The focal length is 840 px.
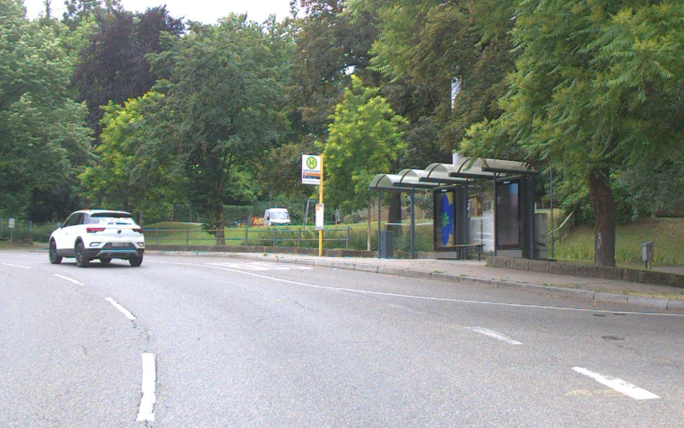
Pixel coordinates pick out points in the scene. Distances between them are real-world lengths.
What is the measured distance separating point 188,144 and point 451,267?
808 inches

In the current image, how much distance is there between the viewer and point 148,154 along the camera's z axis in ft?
128

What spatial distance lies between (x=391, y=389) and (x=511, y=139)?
11.0m

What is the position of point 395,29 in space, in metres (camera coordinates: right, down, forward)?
(0.96, -3.16, 15.12)

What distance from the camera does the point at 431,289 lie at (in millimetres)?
17203

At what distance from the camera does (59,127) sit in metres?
50.1

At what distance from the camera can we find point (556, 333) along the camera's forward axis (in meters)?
10.9

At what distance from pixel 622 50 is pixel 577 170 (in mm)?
5255

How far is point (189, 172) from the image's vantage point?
3927 centimetres

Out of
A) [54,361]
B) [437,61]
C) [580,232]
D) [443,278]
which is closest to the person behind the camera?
[54,361]

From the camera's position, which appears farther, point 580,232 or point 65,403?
point 580,232

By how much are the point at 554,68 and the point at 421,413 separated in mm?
12634

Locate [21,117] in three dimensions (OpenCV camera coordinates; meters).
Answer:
(-16.39, -4.68, 43.60)

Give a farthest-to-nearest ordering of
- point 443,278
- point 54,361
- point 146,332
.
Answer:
point 443,278 → point 146,332 → point 54,361

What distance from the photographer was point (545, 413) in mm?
6656

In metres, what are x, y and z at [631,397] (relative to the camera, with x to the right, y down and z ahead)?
(2.46, 1.49, 7.13)

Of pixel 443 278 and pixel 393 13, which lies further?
pixel 443 278

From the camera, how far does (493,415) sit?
662cm

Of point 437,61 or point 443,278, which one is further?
point 437,61

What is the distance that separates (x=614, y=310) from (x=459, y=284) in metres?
5.15

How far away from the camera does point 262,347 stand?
10.1 m

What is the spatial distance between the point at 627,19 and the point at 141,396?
879 cm

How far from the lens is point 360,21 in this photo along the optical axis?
51.3 ft
